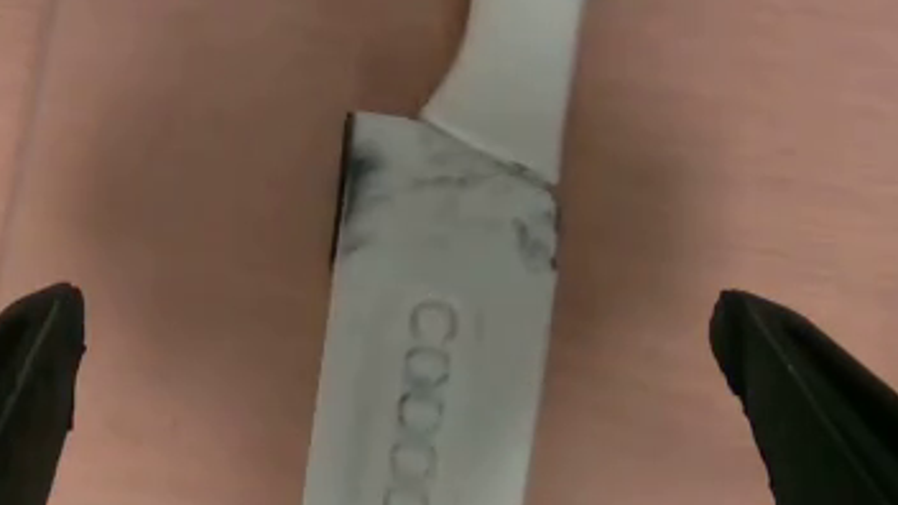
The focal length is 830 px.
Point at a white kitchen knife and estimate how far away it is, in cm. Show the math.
Position in the image: (445, 233)
Endpoints: (332, 306), (547, 337)
Size in the image = √((547 - 332)² + (337 - 306)²) = 217 px
Real size ≈ 4.4 cm
Distance from the camera = focal length · real size / size in the image = 830 · 4.4 / 217 = 16.8 cm
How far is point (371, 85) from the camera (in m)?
0.184
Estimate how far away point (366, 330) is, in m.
0.167
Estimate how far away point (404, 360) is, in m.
0.166
